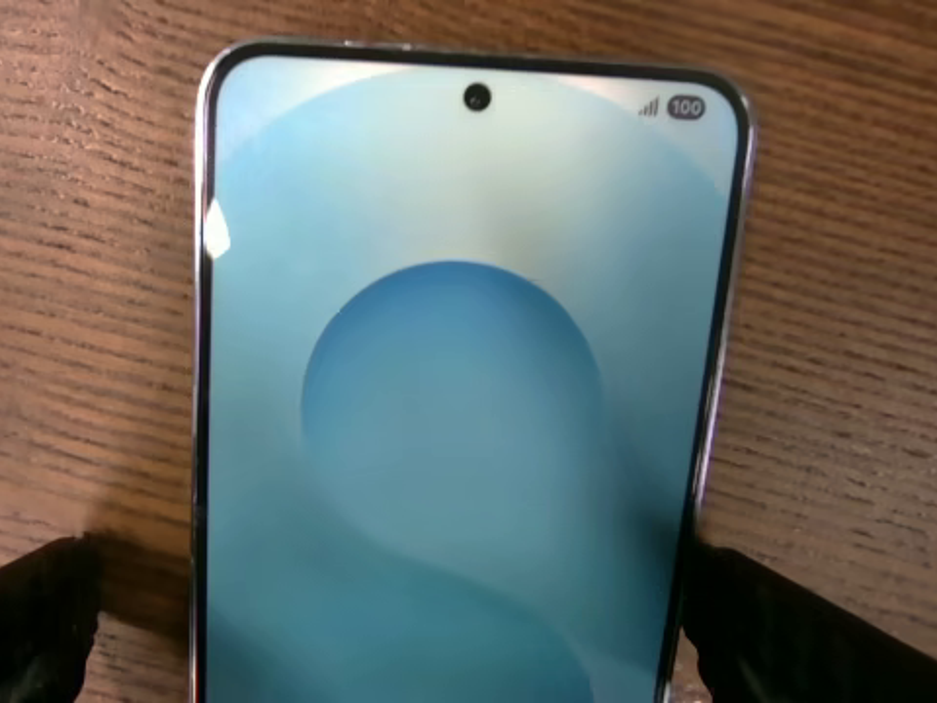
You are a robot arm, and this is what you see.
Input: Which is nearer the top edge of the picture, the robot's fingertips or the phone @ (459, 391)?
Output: the phone @ (459, 391)
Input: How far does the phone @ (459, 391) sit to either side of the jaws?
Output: 9 millimetres to the right
